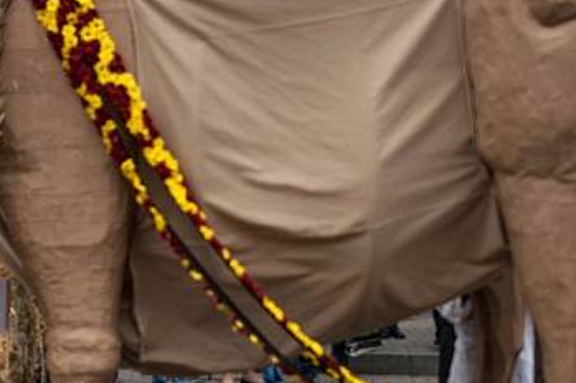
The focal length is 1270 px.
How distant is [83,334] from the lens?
4669mm

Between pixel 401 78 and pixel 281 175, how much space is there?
0.59 metres

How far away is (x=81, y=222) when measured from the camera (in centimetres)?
466

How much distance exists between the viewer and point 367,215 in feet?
15.7

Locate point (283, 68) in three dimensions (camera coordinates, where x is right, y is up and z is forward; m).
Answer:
(-0.02, 0.47, 4.81)

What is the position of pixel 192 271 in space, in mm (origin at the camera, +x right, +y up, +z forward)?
(-352, -294, 4647)

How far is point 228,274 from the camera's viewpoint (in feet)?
15.7

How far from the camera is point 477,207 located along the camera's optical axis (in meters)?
5.02

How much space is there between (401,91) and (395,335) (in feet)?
22.6

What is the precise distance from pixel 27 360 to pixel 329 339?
1.33 meters

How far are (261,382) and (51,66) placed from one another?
18.7ft

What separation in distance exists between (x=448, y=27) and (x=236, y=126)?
0.89 meters

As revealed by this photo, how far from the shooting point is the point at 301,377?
4.67 meters

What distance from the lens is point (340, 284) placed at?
16.1ft

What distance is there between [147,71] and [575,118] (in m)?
1.61

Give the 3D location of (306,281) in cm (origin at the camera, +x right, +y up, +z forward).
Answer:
(7, -35, 491)

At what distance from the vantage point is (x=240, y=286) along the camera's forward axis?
4.77m

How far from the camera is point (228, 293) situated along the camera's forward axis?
188 inches
